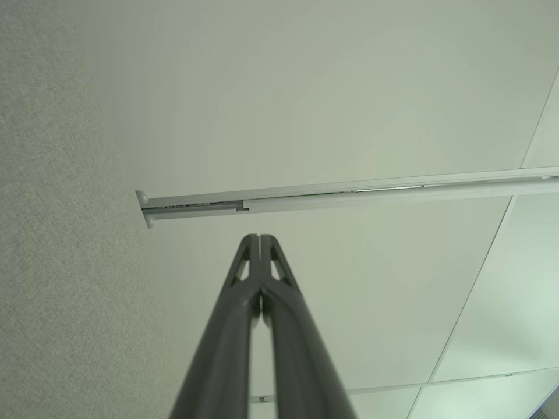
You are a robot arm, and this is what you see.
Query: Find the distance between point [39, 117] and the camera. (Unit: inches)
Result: 8.1 in
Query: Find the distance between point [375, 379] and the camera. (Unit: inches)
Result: 49.1 in
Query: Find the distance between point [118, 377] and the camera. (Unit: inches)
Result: 10.4 in
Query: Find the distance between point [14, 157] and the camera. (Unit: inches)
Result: 6.9 in
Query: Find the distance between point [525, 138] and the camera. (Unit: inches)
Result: 30.3 in
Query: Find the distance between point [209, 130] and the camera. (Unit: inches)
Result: 26.7 in
